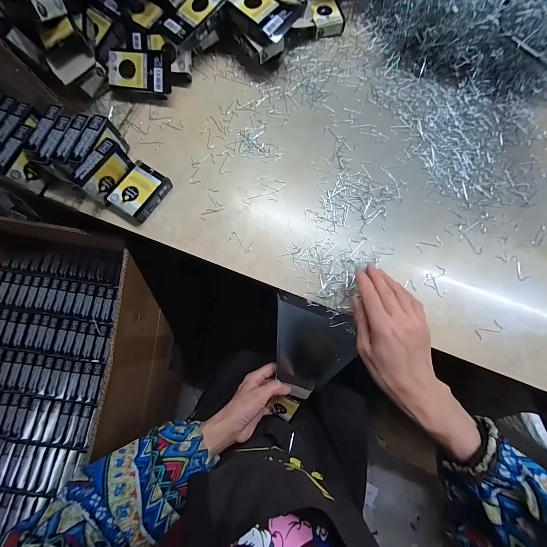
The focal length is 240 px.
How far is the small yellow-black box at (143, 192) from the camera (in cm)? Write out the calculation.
Edges: (157, 171), (122, 213)
True size ≈ 7.7 cm
Size in the image = √((157 − 122)² + (213 − 171)²) = 55 px
Depth = focal length × true size / size in the image = 240 × 7.7 / 55 = 33.6 cm
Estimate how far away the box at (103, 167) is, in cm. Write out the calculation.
Edges: (123, 150), (86, 194)
True size ≈ 7.7 cm
Size in the image = √((123 − 86)² + (194 − 150)²) = 57 px
Depth = focal length × true size / size in the image = 240 × 7.7 / 57 = 32.4 cm
